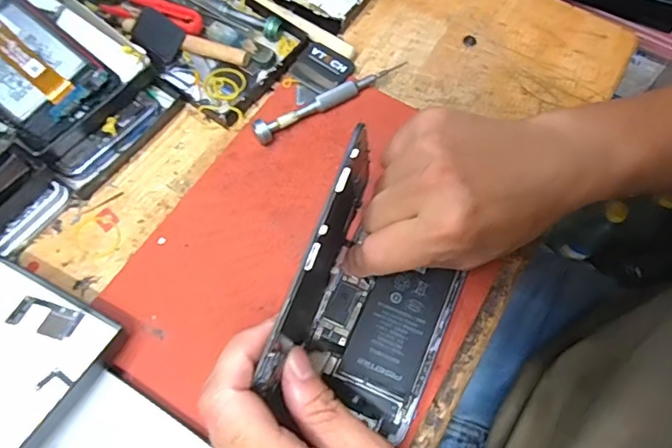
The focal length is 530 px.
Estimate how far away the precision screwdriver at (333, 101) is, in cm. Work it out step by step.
Edge pixels: (257, 140), (403, 62)
Physical size parallel to the image plane ≈ 12.0 cm
Size in the image = √((403 - 257)² + (140 - 62)²) = 166 px
Depth = focal length × physical size / size in the image = 530 × 12.0 / 166 = 38.3 cm
